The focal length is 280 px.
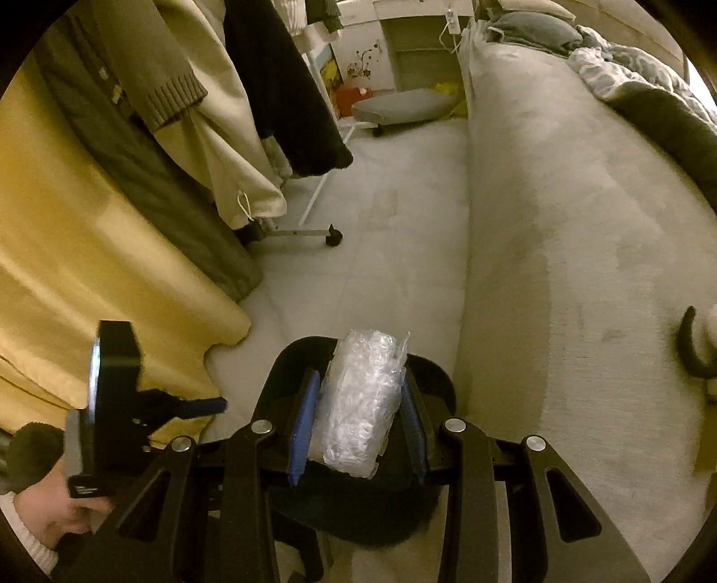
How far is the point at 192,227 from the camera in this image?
51.2cm

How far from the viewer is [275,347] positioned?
661 millimetres

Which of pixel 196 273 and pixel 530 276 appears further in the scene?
pixel 196 273

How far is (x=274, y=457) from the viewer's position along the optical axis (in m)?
0.067

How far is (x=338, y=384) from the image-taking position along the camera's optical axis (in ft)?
0.338

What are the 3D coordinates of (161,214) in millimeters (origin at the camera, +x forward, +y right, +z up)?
(438, -401, 178)

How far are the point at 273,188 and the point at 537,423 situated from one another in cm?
49.1

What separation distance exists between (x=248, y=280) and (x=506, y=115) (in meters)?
0.721

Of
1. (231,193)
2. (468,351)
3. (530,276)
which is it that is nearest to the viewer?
(530,276)

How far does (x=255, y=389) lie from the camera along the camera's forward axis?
620mm

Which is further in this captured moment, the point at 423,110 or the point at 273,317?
the point at 423,110

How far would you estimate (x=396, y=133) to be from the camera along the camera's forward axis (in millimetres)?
1022

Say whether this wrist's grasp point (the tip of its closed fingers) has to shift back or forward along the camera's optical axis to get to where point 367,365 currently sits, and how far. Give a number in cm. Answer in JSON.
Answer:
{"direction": "back", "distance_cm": 2.3}

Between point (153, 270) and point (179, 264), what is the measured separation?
2.58 inches

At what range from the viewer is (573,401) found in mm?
108

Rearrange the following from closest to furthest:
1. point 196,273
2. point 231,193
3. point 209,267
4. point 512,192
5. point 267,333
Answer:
point 512,192, point 231,193, point 196,273, point 209,267, point 267,333

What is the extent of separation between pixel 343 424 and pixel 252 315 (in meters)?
0.692

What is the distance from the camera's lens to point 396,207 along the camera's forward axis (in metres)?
0.791

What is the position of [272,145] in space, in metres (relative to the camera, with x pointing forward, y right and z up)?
(0.477, -0.173, 0.319)

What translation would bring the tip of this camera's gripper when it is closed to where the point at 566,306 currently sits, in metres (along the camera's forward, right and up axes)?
(0.008, 0.130, 0.034)

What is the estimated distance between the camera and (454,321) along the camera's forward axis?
0.574 metres

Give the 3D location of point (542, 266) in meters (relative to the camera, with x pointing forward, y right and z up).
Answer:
(0.167, 0.135, 0.026)

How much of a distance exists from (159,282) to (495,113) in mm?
708

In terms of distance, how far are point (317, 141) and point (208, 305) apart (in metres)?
0.414

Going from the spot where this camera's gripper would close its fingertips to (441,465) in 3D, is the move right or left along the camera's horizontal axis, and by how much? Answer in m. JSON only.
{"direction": "right", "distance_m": 0.022}

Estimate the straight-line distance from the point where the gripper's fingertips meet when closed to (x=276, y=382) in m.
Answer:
0.215
